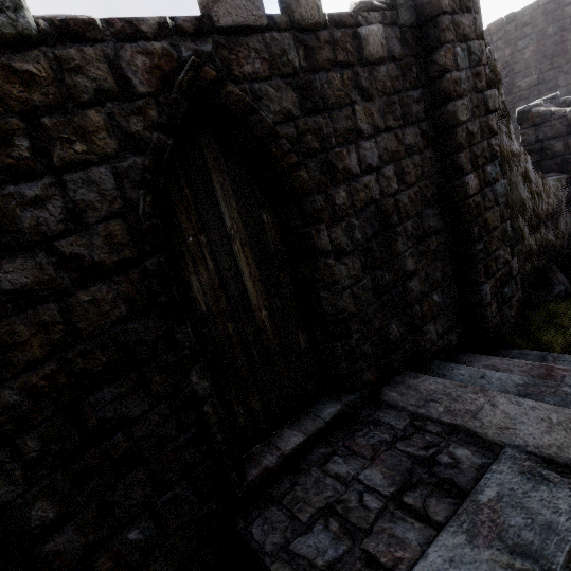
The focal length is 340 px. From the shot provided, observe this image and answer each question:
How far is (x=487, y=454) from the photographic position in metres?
3.51

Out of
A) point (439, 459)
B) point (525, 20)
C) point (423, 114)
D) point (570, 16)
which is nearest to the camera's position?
point (439, 459)

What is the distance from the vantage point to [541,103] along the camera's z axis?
30.9 feet

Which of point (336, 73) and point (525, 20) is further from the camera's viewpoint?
point (525, 20)

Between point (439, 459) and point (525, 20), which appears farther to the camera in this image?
point (525, 20)

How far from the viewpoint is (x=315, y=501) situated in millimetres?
3522

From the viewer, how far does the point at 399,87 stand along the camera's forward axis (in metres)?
4.83

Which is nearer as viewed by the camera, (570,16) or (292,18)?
(292,18)

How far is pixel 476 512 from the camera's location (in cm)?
296

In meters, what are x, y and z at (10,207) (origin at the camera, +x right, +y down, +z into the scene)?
(-1.93, -0.55, 2.27)

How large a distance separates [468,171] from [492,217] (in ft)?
3.37

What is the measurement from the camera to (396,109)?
4816 mm

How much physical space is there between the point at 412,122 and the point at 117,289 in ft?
15.1

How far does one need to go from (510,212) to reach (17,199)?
310 inches

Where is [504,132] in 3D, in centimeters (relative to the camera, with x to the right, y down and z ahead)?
(405, -283, 663)

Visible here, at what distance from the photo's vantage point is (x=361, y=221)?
4.50m

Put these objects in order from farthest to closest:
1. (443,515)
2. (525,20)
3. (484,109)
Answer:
(525,20), (484,109), (443,515)

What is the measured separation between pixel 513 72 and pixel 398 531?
2086 cm

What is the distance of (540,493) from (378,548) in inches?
57.1

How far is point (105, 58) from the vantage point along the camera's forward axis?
2.56m

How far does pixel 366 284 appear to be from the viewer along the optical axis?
461cm

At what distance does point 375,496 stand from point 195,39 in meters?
4.61

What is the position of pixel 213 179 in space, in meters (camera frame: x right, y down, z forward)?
(-0.76, -1.10, 3.53)
